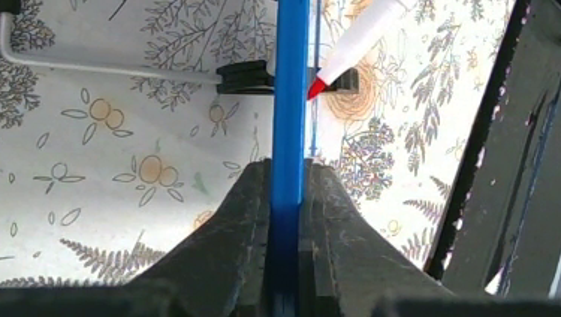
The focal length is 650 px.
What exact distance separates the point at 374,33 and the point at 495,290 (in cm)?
33.7

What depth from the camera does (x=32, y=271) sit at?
279mm

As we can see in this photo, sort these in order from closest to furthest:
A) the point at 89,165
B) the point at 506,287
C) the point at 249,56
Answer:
the point at 89,165 → the point at 249,56 → the point at 506,287

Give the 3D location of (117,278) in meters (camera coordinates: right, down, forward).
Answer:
(-0.074, 0.054, 0.300)

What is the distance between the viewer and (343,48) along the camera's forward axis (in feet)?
0.560

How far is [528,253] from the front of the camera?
474mm

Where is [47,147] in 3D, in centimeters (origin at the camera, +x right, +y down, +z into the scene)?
(-9.9, -0.5, 27.7)

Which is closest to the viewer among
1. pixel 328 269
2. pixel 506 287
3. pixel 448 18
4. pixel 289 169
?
pixel 328 269

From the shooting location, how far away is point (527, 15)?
0.456 m

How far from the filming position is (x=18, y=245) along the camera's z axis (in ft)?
0.902

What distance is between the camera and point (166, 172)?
1.016 ft

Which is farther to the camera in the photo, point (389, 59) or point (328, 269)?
point (389, 59)

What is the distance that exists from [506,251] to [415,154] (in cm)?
11.6

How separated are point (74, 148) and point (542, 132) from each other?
34.4 centimetres

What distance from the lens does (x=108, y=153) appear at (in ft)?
0.960

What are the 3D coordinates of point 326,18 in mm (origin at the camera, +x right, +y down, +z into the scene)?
(26, -79, 356)

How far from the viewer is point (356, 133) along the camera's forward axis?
1.229ft

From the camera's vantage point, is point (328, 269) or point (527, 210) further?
point (527, 210)

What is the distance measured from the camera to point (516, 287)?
46.7 centimetres

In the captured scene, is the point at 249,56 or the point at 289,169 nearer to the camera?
the point at 289,169

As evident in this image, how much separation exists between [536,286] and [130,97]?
0.341 meters

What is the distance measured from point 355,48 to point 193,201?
0.169 meters

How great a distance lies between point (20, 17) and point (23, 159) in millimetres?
59
